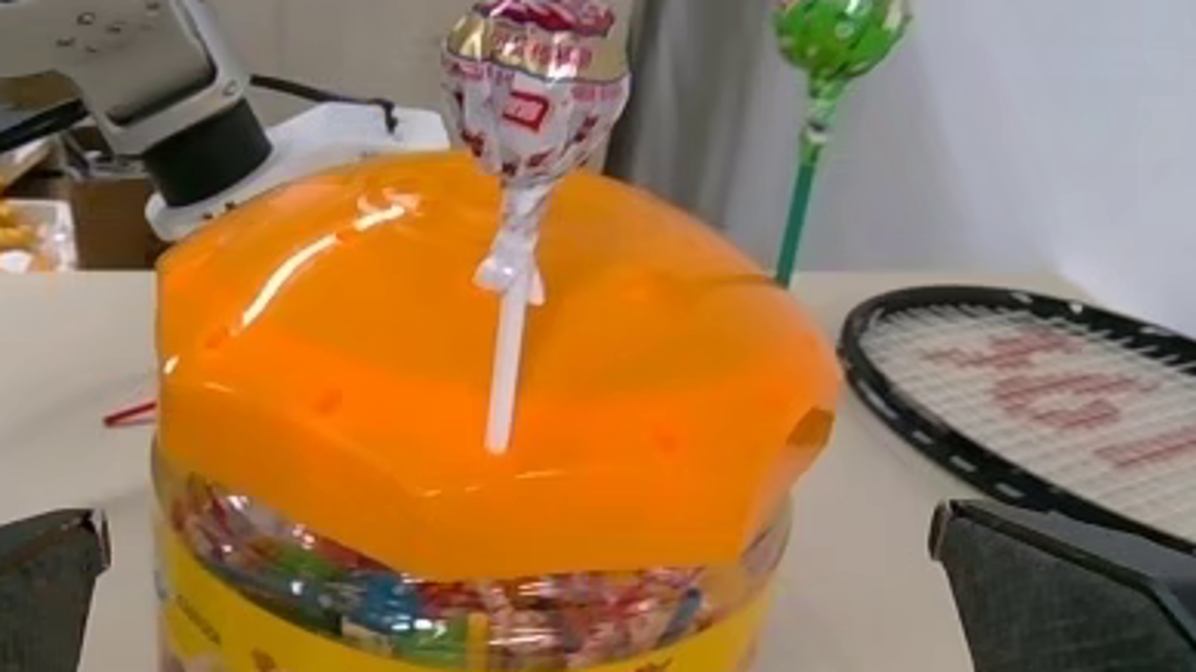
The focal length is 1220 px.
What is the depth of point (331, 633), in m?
0.23
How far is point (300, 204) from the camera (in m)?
0.25
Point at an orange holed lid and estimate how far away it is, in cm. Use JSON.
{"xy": [328, 331], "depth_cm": 21.9}
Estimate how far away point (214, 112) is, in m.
0.43
